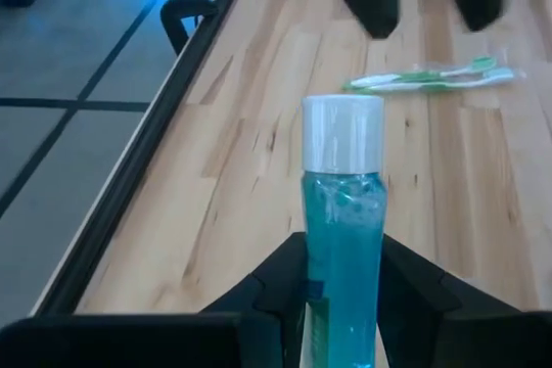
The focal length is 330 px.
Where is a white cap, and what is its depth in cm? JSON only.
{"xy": [341, 117], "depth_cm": 8.1}
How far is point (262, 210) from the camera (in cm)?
34.2
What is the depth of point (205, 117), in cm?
43.2
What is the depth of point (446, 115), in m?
0.38
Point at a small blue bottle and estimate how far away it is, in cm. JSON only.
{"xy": [343, 190], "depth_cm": 8.2}
